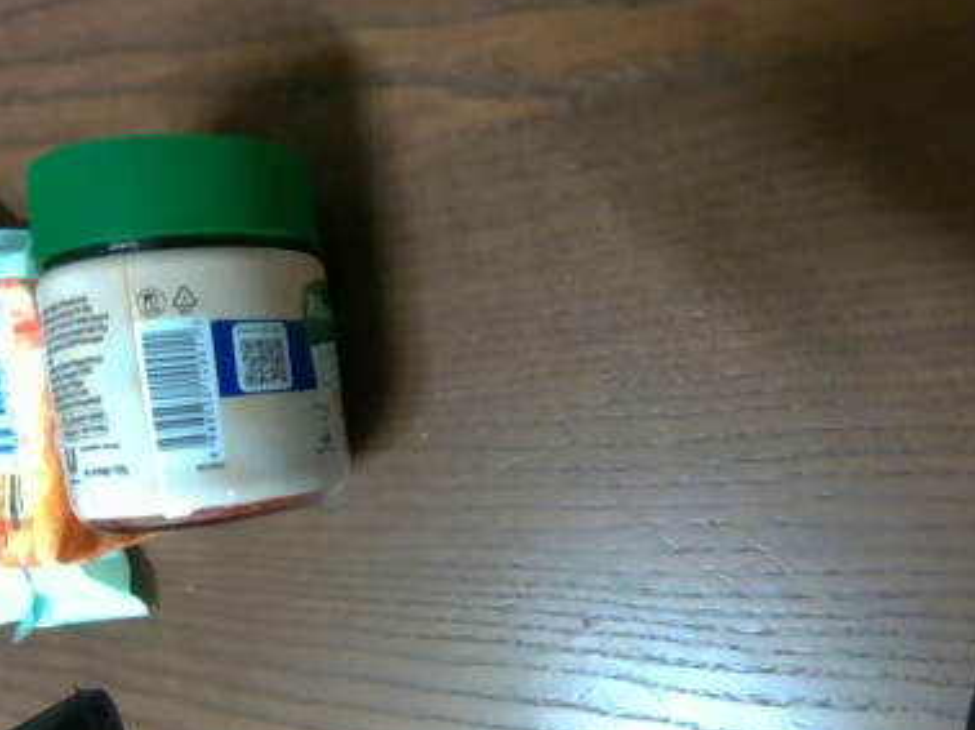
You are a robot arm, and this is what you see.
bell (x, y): bell not visible
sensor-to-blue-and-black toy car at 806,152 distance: not in view
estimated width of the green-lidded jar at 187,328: 6 cm
